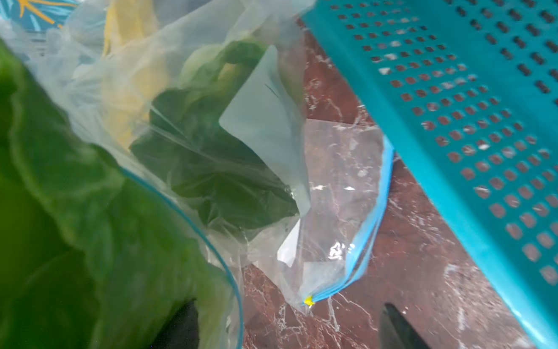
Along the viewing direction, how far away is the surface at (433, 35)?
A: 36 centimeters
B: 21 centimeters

B

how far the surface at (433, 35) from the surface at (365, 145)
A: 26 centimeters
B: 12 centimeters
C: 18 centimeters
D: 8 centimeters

B

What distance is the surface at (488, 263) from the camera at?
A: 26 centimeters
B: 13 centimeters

B

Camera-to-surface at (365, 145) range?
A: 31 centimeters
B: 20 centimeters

A

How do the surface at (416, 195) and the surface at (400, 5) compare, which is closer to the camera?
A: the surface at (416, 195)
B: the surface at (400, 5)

B

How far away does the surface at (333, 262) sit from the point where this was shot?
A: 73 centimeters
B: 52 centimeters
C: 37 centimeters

C

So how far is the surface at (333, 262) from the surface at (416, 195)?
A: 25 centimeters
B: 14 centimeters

B

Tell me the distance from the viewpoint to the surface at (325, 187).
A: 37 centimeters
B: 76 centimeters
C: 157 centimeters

A

